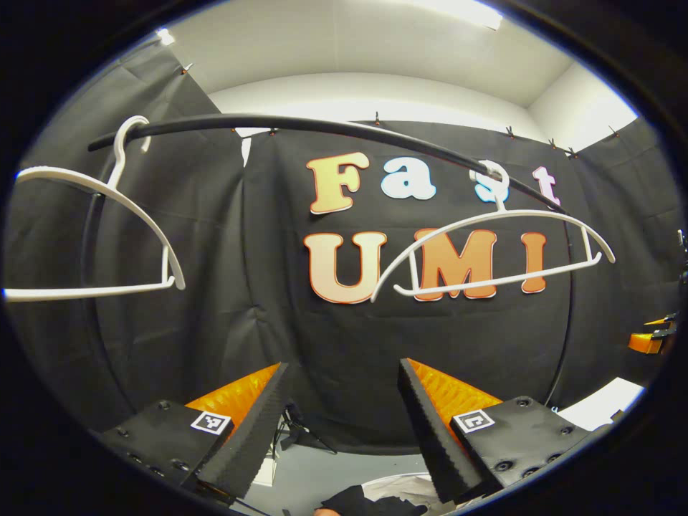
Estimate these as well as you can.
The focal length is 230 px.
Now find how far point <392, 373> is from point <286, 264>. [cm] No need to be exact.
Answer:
About 74 centimeters.
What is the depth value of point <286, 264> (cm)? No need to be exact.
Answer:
I'd say 105 centimeters.
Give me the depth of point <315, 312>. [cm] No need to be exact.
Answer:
Close to 99 centimeters.
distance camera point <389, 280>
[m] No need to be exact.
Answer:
I'd estimate 0.92 meters.
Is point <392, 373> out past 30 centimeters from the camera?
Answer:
Yes.
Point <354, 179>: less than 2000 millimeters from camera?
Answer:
Yes.
